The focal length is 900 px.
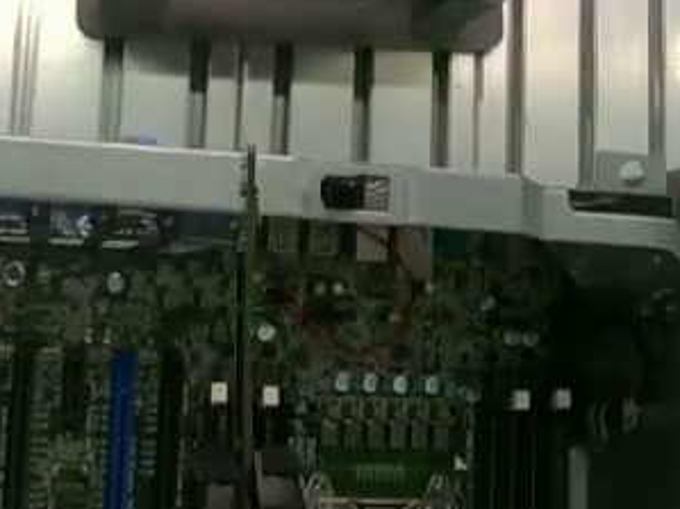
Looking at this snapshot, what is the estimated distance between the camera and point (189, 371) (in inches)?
15.01

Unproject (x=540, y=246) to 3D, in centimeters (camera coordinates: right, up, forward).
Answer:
(8.5, 0.4, 40.5)

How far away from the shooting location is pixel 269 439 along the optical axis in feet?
1.270

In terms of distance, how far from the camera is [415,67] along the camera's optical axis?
0.442 metres

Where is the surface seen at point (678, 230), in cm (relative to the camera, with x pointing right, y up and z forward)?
(10.5, 0.8, 29.9)

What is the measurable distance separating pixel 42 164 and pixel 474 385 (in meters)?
0.255

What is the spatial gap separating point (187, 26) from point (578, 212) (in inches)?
8.05

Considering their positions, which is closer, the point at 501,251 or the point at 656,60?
the point at 501,251

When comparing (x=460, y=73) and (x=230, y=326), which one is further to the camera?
(x=460, y=73)

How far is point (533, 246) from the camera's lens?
402mm

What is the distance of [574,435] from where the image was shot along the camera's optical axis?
0.432m

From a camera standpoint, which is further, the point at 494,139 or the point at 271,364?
the point at 494,139

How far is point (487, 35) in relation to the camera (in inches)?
17.76

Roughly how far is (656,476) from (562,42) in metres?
0.215

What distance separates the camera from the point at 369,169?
252 millimetres

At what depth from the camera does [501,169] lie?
453mm

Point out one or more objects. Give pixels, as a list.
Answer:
- ram [249,335]

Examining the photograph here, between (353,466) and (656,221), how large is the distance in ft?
0.573
